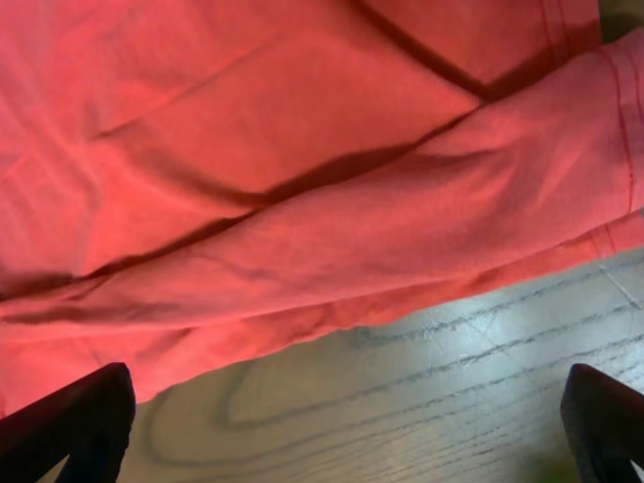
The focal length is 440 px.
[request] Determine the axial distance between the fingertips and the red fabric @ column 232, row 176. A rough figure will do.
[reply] approximately 16 cm
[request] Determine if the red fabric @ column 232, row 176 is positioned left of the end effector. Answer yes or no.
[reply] yes
